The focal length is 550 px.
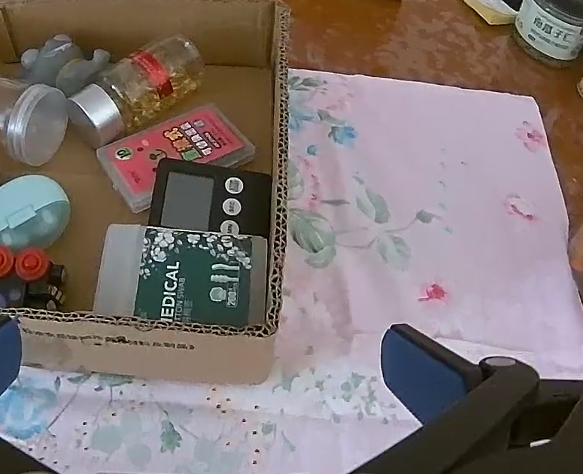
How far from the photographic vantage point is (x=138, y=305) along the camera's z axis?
0.257 metres

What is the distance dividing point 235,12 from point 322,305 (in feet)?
0.687

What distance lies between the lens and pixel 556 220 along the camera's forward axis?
0.376 m

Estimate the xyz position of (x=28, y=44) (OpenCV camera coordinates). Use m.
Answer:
(-0.199, -0.148, 0.378)

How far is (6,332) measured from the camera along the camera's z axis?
11.6 cm

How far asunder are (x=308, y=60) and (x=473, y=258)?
208 millimetres

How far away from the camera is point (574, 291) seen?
34.6cm

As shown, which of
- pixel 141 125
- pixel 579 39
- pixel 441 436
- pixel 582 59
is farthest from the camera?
pixel 582 59

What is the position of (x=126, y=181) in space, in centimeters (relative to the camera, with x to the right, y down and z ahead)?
(-9.9, -3.3, 32.4)

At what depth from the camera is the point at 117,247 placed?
269 mm

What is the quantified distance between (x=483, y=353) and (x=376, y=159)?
15.3 cm

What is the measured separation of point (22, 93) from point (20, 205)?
0.074 m

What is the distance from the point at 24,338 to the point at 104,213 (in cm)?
10.5

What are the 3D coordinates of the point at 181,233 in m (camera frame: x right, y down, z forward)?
(-0.055, -0.002, 0.276)

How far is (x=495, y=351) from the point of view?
12.66 inches

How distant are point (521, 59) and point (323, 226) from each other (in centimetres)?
27.6

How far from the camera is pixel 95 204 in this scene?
0.330 metres

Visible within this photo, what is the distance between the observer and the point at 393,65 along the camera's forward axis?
0.447 metres

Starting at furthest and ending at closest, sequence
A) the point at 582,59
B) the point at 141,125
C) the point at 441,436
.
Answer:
the point at 582,59 > the point at 141,125 > the point at 441,436

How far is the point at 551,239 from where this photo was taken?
367mm

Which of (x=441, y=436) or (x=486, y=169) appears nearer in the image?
(x=441, y=436)

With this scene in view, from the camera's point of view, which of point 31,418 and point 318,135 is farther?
point 318,135

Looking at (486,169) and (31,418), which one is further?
(486,169)
